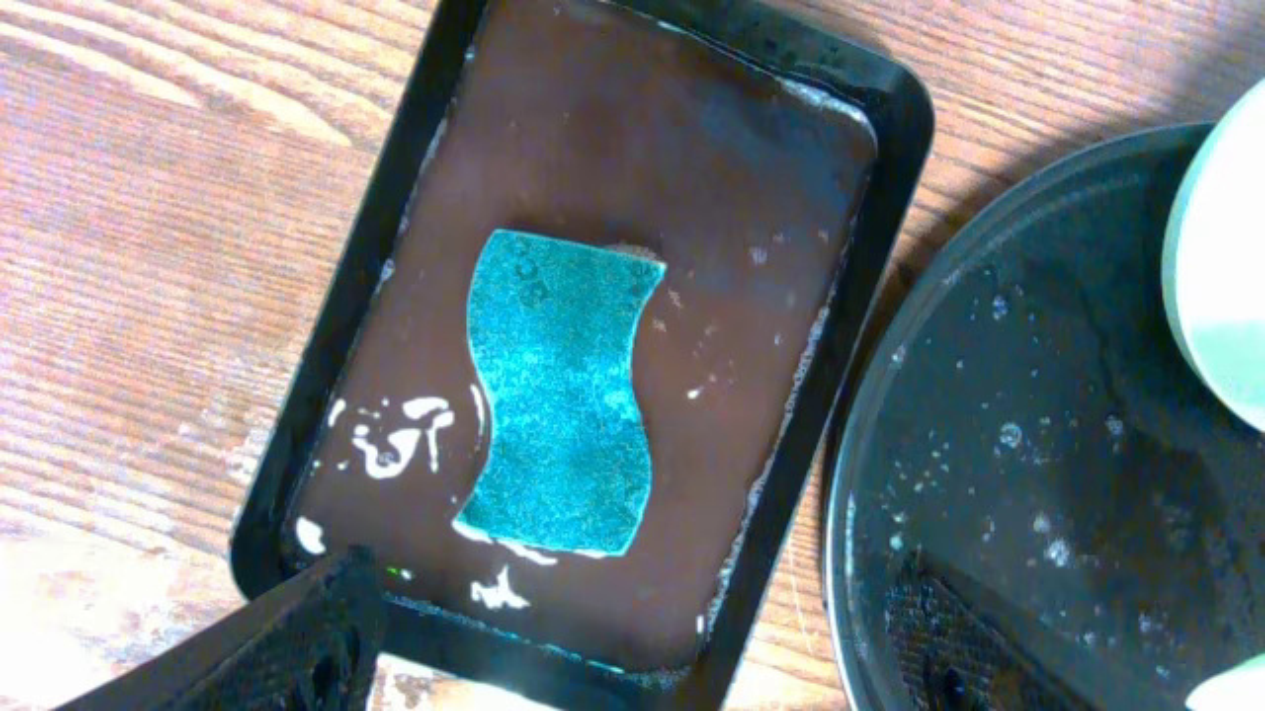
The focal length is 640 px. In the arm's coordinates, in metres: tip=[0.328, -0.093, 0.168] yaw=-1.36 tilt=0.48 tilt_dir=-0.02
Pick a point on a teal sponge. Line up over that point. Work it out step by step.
Teal sponge: pixel (560, 392)
Where the gripper would land: (588, 443)
Gap right in the image ~ -0.011 m
Gap up in the image ~ 0.021 m
Image right, in the arm's axes = (cos(yaw), sin(yaw)) = (cos(-1.36), sin(-1.36)) = (0.209, -0.978)
Image up, in the arm's axes = (-sin(yaw), cos(yaw)) = (0.978, 0.209)
Move = gap right * image right + gap up * image up = -0.011 * (0.209, -0.978) + 0.021 * (0.978, 0.209) = (0.018, 0.015) m
New position = tip + move = (0.328, -0.093) + (0.018, 0.015) = (0.346, -0.078) m
Length of the move = sqrt(0.018**2 + 0.015**2) = 0.023 m
Already lined up (within 0.02 m)? 0.023 >= 0.02, so no
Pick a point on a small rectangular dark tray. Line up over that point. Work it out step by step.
Small rectangular dark tray: pixel (396, 257)
Where the gripper would land: (588, 443)
Gap right in the image ~ -0.077 m
Gap up in the image ~ 0.074 m
Image right, in the arm's axes = (cos(yaw), sin(yaw)) = (cos(-1.36), sin(-1.36)) = (0.209, -0.978)
Image up, in the arm's axes = (-sin(yaw), cos(yaw)) = (0.978, 0.209)
Move = gap right * image right + gap up * image up = -0.077 * (0.209, -0.978) + 0.074 * (0.978, 0.209) = (0.056, 0.091) m
New position = tip + move = (0.328, -0.093) + (0.056, 0.091) = (0.384, -0.002) m
Length of the move = sqrt(0.056**2 + 0.091**2) = 0.107 m
Already lined up (within 0.02 m)? 0.107 >= 0.02, so no
